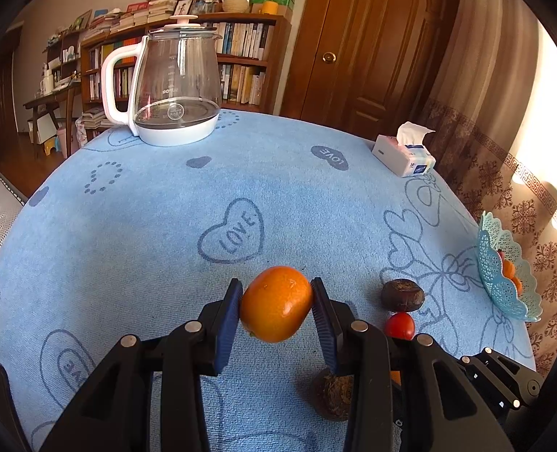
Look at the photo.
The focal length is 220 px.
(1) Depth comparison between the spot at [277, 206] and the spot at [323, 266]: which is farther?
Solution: the spot at [277, 206]
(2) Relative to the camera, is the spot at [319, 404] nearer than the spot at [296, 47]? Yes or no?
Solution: yes
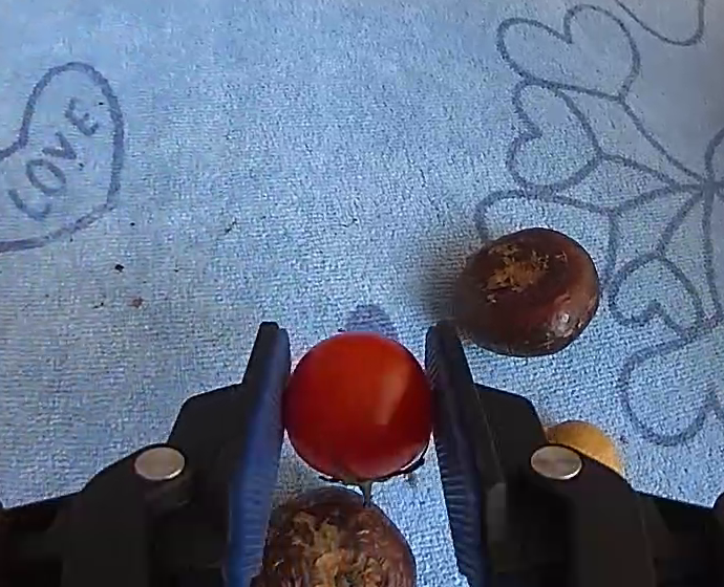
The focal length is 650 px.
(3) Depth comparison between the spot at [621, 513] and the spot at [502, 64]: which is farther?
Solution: the spot at [502, 64]
